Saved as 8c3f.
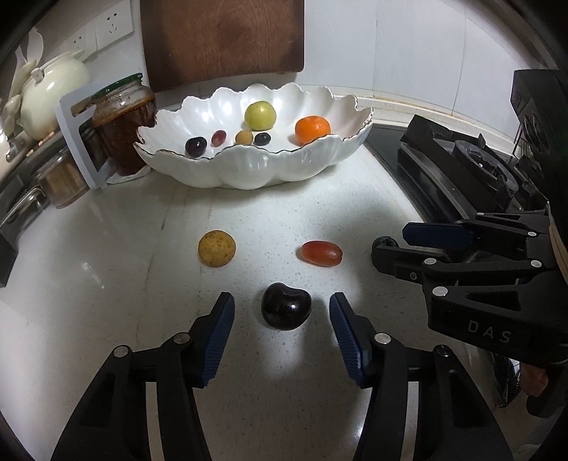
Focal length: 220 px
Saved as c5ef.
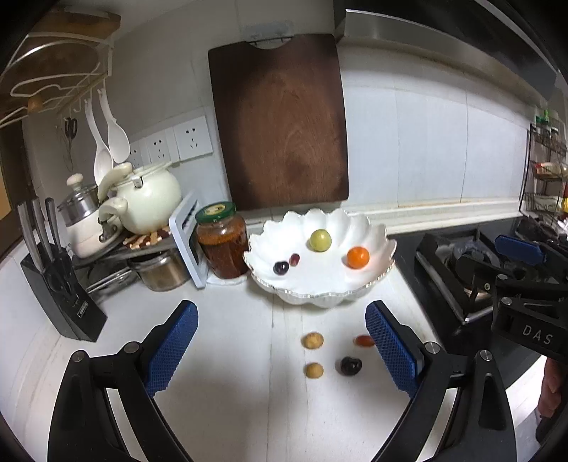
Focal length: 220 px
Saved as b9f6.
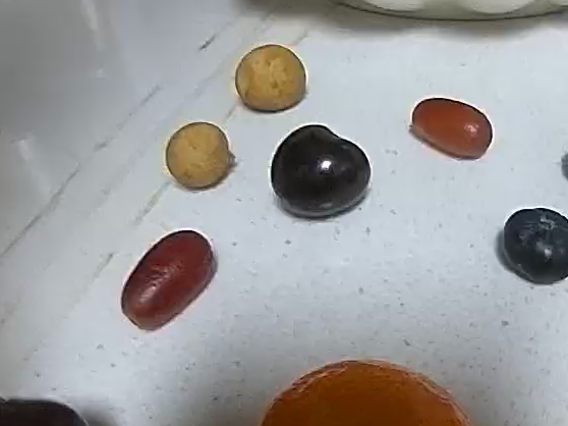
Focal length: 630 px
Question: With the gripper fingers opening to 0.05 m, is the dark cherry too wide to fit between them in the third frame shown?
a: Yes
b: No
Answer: b: No

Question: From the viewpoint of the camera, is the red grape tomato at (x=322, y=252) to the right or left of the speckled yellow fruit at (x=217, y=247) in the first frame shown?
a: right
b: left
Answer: a: right

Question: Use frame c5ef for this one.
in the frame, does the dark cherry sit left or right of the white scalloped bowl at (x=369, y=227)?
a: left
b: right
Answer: a: left

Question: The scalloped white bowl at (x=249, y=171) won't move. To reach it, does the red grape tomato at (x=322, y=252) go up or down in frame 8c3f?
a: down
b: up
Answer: b: up

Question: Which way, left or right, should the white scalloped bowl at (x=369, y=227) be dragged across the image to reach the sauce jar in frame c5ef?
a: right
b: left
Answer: b: left

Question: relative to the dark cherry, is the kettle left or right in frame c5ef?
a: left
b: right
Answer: a: left

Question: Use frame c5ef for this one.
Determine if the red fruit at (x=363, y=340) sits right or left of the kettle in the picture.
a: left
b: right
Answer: b: right

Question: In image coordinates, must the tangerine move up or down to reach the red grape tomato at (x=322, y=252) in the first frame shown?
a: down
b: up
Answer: a: down

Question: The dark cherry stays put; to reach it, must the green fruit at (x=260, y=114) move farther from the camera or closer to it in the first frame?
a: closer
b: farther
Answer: a: closer

